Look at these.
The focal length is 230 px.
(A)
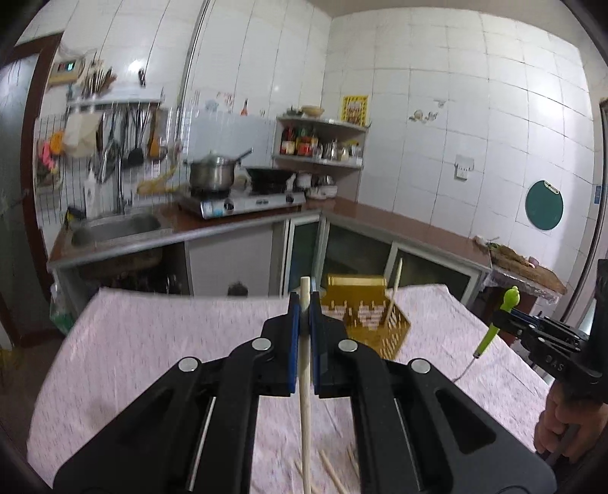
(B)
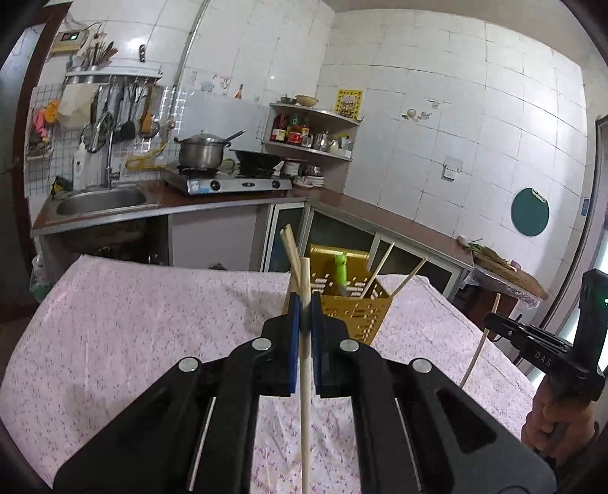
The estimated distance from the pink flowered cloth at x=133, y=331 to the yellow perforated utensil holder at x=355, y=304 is 1 foot.
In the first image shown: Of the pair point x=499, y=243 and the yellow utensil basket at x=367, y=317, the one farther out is point x=499, y=243.
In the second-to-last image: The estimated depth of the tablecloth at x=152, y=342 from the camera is 1 foot.
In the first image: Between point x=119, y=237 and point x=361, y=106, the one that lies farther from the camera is point x=361, y=106.
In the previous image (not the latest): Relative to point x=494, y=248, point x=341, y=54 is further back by 2 feet.
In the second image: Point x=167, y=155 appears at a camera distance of 4 feet.
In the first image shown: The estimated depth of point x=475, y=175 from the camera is 4 feet.
